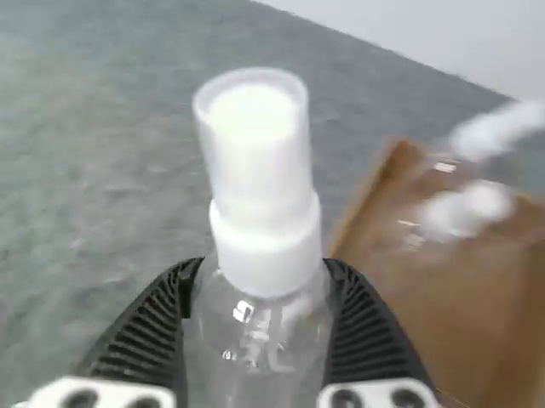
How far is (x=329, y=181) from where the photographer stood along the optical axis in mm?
386

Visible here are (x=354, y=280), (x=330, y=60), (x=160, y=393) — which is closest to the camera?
(x=160, y=393)

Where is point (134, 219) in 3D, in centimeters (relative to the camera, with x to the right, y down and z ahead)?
(-12.6, 1.3, 33.2)

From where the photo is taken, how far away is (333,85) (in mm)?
438

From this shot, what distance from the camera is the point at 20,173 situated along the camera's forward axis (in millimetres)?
353

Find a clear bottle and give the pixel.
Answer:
(255,340)

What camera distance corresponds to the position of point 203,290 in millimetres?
113

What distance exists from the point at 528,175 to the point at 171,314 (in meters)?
0.419

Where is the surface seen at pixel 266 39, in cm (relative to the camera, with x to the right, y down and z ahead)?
(-1.6, -19.9, 46.3)

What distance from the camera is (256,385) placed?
11.4 centimetres

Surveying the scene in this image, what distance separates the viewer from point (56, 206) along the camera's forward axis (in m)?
0.340

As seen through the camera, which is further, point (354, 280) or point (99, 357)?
point (354, 280)

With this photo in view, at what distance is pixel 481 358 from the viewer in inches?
12.24

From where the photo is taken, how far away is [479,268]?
1.139 feet

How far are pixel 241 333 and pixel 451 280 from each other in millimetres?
287

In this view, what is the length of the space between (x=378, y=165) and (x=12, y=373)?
325 millimetres

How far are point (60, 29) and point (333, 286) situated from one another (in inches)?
19.45

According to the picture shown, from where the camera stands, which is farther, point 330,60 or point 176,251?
point 330,60
